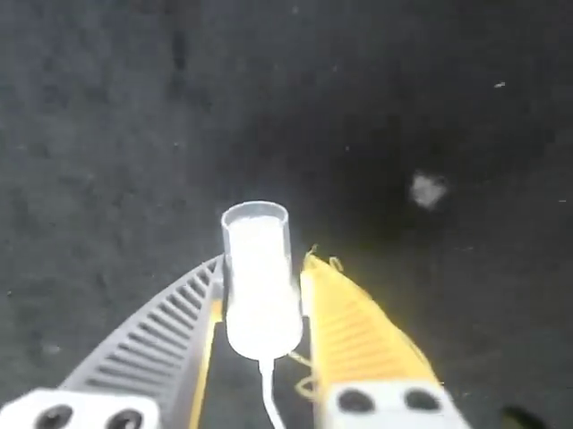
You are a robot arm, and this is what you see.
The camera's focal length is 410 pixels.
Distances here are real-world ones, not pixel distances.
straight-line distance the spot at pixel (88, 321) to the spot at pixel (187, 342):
6.9 cm
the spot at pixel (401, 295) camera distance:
14.1 cm
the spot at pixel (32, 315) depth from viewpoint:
14.0 cm
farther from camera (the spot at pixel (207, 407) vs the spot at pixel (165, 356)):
the spot at pixel (207, 407)
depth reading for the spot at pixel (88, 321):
14.2 cm
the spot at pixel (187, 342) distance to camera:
9.1 cm
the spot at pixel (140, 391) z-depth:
7.7 cm
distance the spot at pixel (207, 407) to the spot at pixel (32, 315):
7.4 cm
